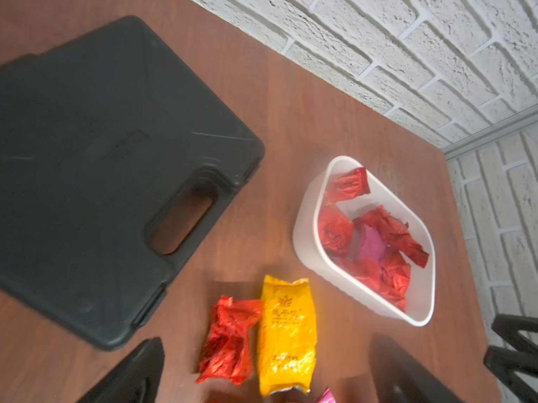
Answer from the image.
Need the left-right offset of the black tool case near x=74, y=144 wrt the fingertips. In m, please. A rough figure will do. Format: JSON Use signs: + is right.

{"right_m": -0.15}

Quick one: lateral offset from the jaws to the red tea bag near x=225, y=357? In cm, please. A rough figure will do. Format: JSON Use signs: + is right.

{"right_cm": -4}

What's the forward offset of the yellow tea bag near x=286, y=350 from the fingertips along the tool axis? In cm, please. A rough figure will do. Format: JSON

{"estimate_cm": 10}

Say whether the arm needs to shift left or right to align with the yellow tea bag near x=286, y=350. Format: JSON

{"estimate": "right"}

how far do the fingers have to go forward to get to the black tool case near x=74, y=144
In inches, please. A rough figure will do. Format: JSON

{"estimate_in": 5}

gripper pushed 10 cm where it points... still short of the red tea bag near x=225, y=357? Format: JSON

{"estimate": false}

